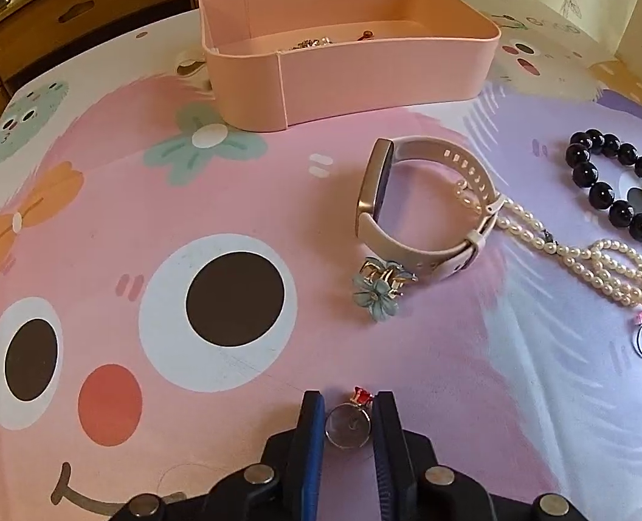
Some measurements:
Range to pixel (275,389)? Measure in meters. Approximately 0.129m
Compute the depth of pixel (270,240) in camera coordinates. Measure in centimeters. Approximately 16.1cm
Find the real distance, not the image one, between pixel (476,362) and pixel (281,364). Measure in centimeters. Approximately 7.4cm
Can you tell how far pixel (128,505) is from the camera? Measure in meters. Approximately 0.061m
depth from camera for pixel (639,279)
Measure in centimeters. Approximately 14.3cm
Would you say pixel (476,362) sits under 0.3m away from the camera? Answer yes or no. Yes
